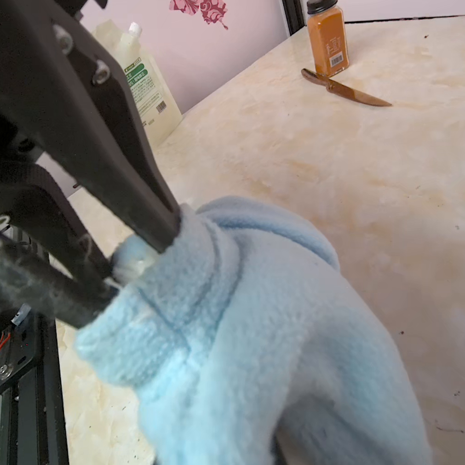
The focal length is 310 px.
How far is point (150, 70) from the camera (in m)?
0.58
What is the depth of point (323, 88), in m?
0.49
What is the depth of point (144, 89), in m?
0.57
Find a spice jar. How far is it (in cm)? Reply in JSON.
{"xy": [324, 10], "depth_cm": 45.8}
